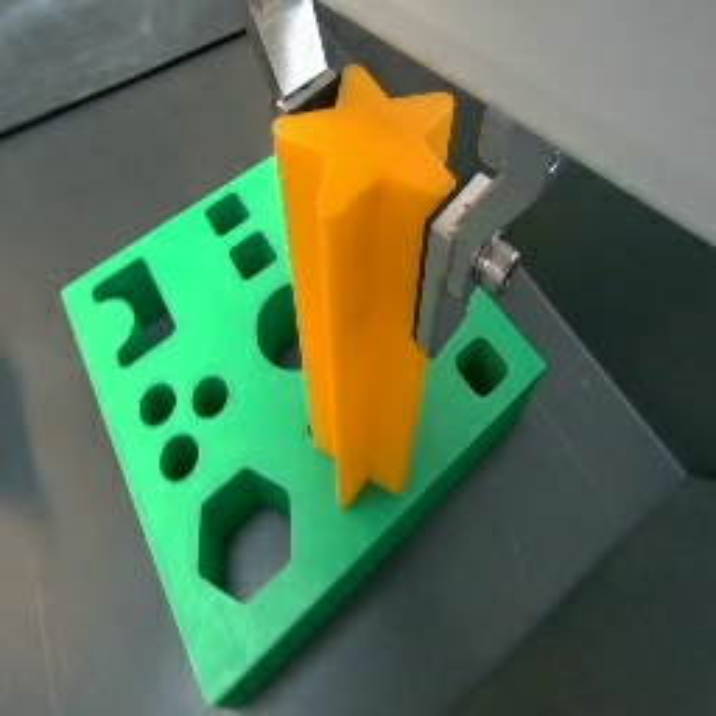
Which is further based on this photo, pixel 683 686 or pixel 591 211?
pixel 591 211

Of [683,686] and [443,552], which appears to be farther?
[443,552]

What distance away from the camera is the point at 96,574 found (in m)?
0.269

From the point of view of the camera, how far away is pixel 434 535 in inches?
10.83

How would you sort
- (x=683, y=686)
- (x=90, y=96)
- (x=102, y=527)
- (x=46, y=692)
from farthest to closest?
1. (x=90, y=96)
2. (x=102, y=527)
3. (x=46, y=692)
4. (x=683, y=686)

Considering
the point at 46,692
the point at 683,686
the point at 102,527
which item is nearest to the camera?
the point at 683,686

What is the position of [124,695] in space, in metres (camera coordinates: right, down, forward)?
(-0.126, 0.142, 0.242)

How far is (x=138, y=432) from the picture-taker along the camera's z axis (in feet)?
0.828

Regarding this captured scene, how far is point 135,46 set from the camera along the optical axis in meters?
0.470

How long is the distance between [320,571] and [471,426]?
0.340ft

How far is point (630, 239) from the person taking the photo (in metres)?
0.278

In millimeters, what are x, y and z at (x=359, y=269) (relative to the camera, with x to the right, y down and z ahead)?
(3, -19, 127)

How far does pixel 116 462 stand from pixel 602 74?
1.049 ft

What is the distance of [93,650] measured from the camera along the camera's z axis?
25.2 cm

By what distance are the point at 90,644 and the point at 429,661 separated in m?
0.197

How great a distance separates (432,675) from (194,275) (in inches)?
9.49

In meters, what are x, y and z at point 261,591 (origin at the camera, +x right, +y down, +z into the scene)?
(-0.044, 0.087, 0.216)

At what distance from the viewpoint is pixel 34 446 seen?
0.305m

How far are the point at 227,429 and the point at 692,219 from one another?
22.8cm

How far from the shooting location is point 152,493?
0.777 feet

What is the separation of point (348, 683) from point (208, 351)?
16.9 cm

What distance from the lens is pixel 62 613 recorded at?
0.260 meters

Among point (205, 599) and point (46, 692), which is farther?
point (46, 692)
